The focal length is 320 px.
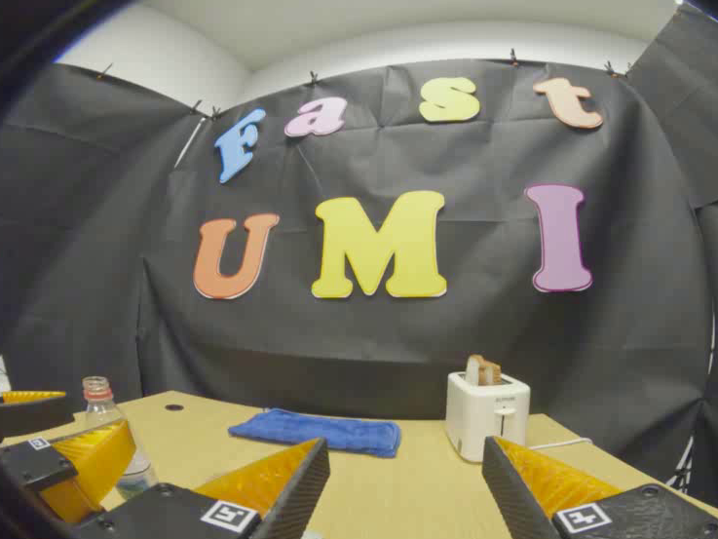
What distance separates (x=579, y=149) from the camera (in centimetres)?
63.7

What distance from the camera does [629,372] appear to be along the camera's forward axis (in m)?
0.495

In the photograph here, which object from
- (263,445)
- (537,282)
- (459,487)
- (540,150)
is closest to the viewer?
(459,487)

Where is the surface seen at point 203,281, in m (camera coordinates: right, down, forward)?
(-0.493, 0.027, 0.894)

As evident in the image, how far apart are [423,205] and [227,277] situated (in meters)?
0.597

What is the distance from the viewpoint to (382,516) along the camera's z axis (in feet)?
0.916

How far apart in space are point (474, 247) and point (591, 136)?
54.5 centimetres

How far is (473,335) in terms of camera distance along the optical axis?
25.28 inches

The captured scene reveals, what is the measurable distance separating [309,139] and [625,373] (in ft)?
3.898

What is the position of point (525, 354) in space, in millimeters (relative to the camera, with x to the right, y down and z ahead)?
(374, 213, 607)

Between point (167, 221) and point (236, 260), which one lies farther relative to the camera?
point (167, 221)

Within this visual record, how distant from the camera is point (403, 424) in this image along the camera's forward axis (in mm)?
643

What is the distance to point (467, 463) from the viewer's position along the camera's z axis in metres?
0.417

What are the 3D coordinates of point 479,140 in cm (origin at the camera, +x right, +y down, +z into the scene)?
(31.5, -41.9, 75.6)

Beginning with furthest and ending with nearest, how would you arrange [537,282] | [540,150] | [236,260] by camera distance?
1. [236,260]
2. [540,150]
3. [537,282]

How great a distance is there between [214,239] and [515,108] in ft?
3.392

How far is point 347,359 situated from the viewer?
2.339 ft

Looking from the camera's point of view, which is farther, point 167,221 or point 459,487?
point 167,221

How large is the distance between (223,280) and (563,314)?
0.915 metres

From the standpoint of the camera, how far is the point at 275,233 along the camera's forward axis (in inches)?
34.31

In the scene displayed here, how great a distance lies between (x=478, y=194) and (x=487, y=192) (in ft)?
0.076

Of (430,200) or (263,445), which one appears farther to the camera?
(430,200)

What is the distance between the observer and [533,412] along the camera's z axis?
0.597m
